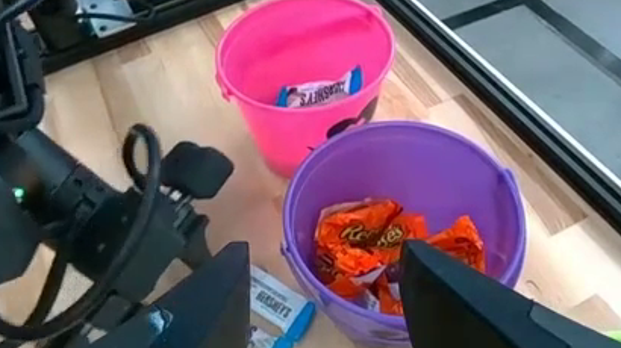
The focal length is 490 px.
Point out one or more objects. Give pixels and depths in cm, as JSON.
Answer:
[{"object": "purple bucket", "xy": [461, 183], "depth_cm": 35.5}, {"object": "pink bucket", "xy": [302, 58], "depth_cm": 48.9}]

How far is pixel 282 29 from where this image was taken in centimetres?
46.4

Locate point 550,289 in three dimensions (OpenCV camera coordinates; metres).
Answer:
(0.187, 0.091, 0.390)

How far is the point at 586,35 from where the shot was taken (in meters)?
1.81

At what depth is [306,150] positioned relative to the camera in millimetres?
415

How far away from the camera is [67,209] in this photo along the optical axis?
289 millimetres

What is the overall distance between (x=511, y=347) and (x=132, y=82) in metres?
0.57

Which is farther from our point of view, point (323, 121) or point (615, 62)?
point (615, 62)

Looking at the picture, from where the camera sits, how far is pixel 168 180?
351mm

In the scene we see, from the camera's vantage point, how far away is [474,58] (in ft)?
1.75

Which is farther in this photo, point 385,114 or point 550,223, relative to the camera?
point 385,114

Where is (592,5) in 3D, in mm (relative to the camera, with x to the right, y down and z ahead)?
(1068, -639, 1913)

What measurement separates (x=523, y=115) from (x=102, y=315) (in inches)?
15.99

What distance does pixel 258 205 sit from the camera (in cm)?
45.4

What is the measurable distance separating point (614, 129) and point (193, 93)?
145.7 cm

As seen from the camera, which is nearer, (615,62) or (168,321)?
(168,321)

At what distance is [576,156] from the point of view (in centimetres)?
44.8

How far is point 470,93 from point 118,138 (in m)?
0.37
